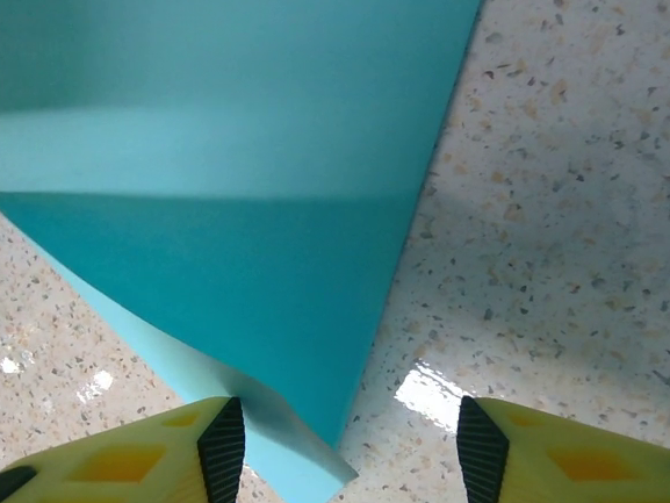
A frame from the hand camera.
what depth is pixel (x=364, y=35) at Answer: ~11.8 cm
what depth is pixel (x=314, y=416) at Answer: ~14.3 cm
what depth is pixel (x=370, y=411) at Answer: ~13.7 cm
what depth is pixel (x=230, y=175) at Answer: ~13.9 cm
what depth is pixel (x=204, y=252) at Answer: ~14.6 cm
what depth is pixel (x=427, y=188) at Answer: ~11.9 cm
